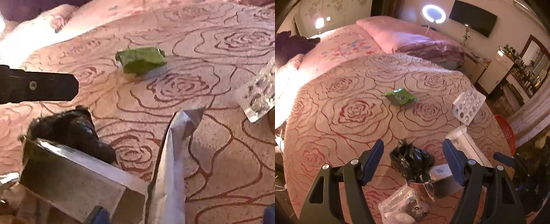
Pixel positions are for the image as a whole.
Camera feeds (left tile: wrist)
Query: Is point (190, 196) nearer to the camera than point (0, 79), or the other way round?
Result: point (0, 79)
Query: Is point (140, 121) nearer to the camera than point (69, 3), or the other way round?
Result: point (140, 121)
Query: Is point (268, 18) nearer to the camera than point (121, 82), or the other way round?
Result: point (121, 82)
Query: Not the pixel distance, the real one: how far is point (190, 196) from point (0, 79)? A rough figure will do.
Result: roughly 0.14 meters
